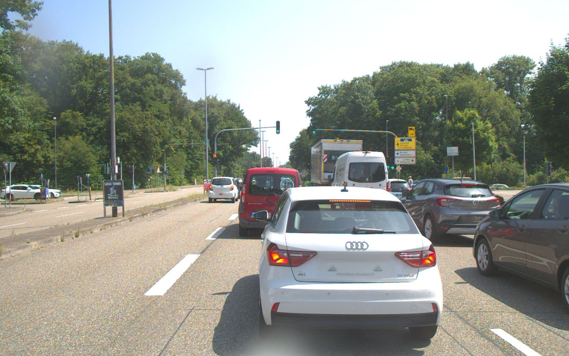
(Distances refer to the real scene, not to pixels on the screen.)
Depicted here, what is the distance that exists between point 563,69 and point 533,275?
20499 millimetres

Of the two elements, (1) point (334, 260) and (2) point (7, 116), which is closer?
(1) point (334, 260)

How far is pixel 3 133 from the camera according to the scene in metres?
37.9

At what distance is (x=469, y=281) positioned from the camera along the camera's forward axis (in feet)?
24.8

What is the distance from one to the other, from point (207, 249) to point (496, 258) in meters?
5.82

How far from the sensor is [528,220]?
6814 mm

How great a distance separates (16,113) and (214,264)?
32.6 metres

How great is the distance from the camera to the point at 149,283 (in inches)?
284

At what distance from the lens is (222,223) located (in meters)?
16.8

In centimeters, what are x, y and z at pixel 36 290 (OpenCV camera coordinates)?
(-332, 144, 668)

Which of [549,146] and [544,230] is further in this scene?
[549,146]

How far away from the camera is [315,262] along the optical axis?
168 inches

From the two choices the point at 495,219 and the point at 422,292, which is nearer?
the point at 422,292

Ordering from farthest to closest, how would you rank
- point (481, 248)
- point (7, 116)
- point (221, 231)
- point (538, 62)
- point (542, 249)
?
point (7, 116), point (538, 62), point (221, 231), point (481, 248), point (542, 249)

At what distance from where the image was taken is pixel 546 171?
77.5 meters

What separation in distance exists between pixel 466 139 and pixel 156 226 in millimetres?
37723

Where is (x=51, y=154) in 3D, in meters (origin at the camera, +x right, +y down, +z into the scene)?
(-34.91, -3.44, 74.80)

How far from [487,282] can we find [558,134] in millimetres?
20135

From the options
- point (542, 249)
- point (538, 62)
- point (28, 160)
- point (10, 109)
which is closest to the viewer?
point (542, 249)

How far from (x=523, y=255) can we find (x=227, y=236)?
7.83m

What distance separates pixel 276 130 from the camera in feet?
155

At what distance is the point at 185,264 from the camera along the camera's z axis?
28.7ft

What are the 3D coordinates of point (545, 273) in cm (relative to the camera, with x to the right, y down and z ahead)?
(334, 116, 629)
